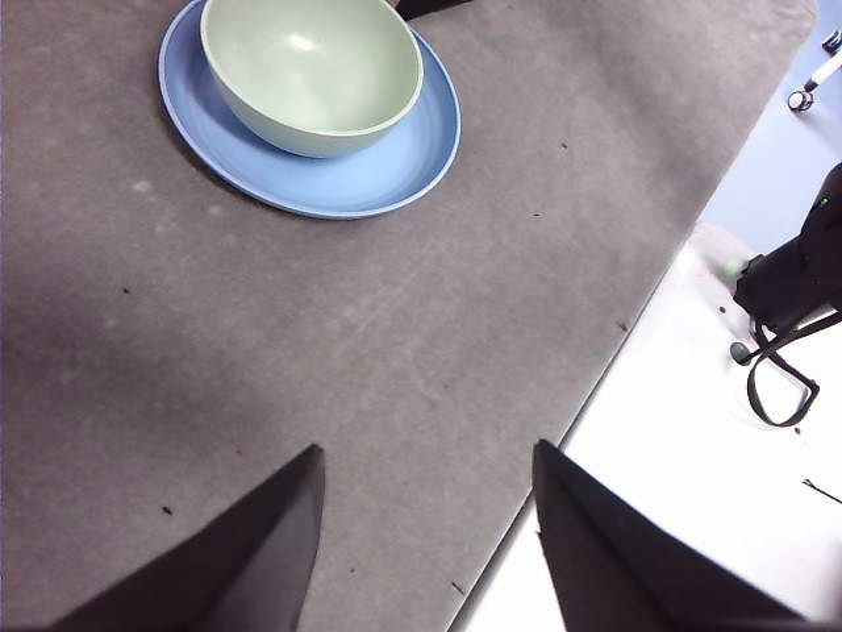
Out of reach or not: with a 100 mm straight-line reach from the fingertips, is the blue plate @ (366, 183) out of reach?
Yep.
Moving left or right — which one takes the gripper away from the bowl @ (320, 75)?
Right.
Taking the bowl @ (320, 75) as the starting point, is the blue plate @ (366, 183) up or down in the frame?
Down.
